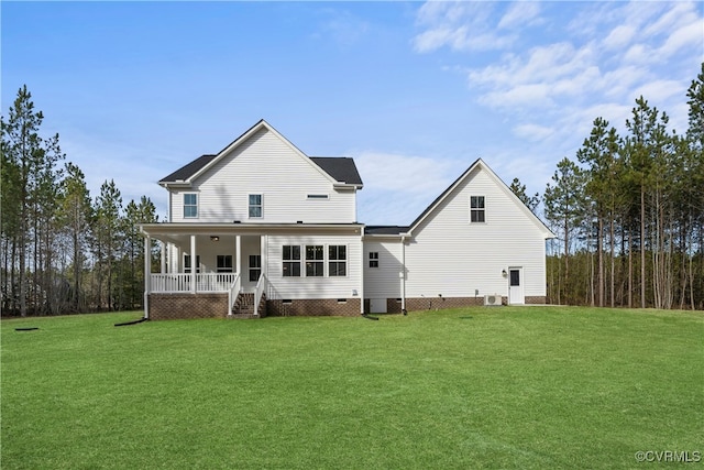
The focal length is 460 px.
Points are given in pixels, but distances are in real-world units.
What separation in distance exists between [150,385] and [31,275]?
3072 cm

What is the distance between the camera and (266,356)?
10.2 meters

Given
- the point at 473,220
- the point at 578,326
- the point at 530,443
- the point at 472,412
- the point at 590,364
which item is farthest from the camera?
the point at 473,220

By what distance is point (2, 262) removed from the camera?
99.7 ft

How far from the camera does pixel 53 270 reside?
3212 centimetres

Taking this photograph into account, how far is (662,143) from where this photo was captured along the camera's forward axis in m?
26.0

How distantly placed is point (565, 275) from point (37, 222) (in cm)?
3751

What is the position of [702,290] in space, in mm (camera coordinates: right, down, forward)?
(21967, 3449, 28828)

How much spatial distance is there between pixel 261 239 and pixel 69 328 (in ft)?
24.8

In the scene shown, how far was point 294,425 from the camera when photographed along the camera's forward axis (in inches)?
222

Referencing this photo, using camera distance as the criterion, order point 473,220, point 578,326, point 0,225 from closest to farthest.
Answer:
point 578,326
point 473,220
point 0,225

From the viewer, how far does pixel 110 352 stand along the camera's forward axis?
1080 cm

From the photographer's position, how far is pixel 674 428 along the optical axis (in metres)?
5.62

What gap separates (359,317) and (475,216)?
7659mm

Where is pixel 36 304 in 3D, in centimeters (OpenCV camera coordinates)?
(-2129, 468, 3106)

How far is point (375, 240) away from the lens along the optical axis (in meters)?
21.3

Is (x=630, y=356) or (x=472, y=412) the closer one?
(x=472, y=412)

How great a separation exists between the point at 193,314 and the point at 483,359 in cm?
1200

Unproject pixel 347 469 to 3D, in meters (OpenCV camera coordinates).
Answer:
(-0.05, 2.25, 4.41)

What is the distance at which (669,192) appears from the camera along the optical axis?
25.7 m

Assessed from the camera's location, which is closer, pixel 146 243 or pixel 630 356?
pixel 630 356

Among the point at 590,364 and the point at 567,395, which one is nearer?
the point at 567,395

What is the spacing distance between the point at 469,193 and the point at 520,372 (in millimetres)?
14290
